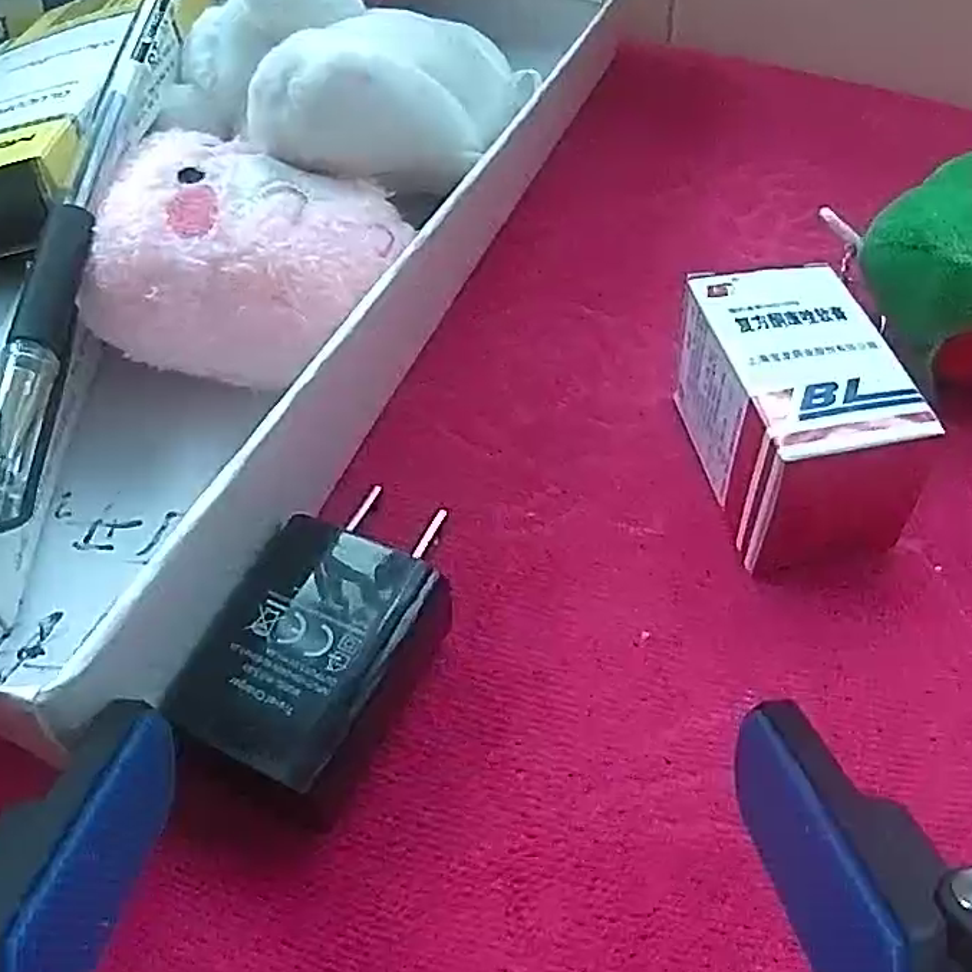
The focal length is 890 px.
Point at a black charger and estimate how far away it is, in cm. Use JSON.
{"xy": [320, 648], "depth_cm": 12.8}
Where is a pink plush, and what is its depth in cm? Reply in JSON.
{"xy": [234, 262], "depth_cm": 15.3}
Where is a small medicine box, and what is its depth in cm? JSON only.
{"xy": [809, 412], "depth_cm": 13.8}
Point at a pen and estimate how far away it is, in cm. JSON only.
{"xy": [71, 247], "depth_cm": 15.1}
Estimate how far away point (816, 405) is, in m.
0.140
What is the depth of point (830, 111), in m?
0.286
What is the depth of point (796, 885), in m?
0.089
